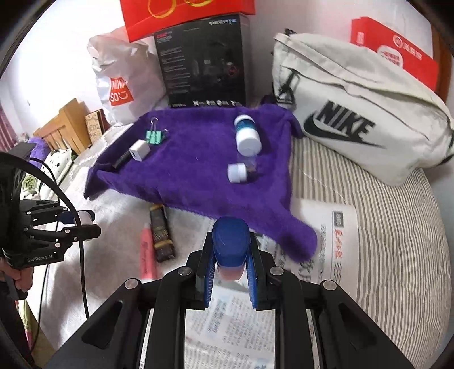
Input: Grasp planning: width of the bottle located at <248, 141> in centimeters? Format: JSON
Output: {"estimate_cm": 3.5}
